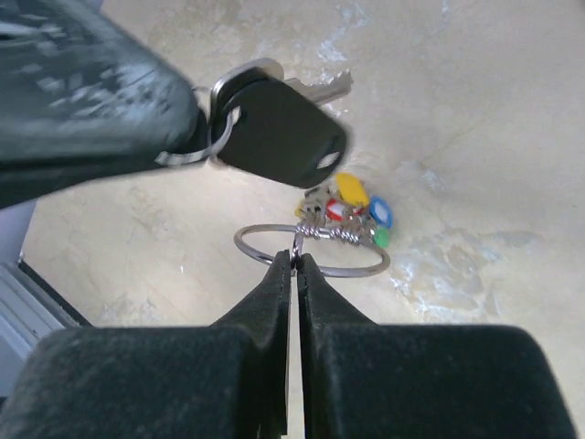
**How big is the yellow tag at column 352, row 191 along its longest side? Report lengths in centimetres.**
3.2 centimeters

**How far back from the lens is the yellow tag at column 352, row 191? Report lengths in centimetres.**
29.6 centimeters

